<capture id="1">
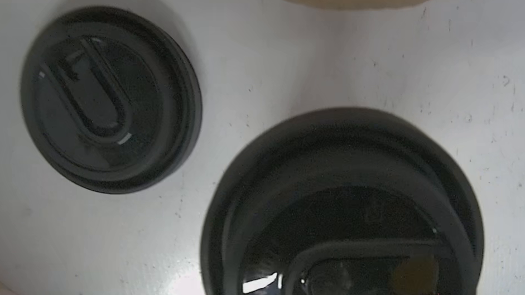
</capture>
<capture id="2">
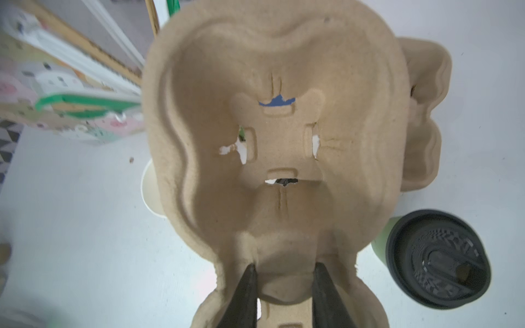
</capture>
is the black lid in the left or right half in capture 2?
Right.
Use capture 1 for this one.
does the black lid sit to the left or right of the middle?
Left.
